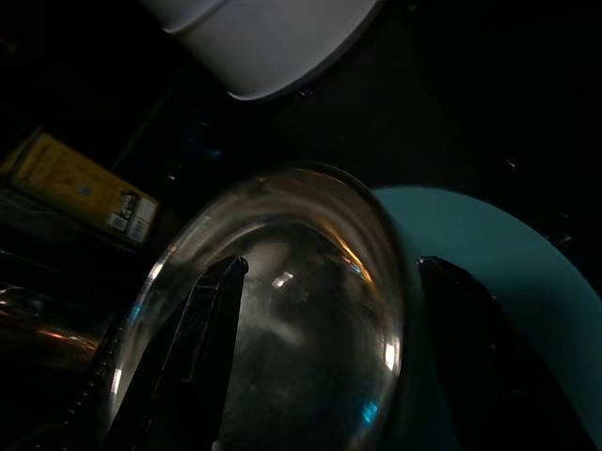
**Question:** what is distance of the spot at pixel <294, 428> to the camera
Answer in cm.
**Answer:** Its depth is about 14.3 cm.

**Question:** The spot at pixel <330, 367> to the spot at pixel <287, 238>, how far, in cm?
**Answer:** About 6.2 cm.

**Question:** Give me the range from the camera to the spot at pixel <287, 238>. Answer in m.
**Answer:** Roughly 0.180 m from the viewpoint.

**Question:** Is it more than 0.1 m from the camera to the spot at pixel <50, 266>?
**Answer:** Yes.

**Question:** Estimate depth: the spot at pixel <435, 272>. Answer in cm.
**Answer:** Close to 10.0 cm.

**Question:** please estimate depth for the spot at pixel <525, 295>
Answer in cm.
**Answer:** 15.4 cm.

